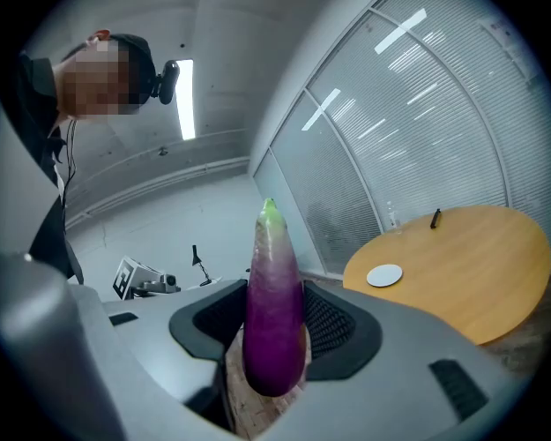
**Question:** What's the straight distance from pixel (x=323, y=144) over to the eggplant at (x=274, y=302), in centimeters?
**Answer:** approximately 160 centimeters

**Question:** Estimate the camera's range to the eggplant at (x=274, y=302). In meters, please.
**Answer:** approximately 0.08 meters

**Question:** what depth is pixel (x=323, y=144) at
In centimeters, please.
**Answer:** approximately 130 centimeters

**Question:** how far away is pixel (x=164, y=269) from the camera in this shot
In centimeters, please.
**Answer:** approximately 224 centimeters

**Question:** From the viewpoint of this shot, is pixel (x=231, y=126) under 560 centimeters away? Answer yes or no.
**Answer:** yes

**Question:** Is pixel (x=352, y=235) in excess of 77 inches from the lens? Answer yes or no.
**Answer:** no

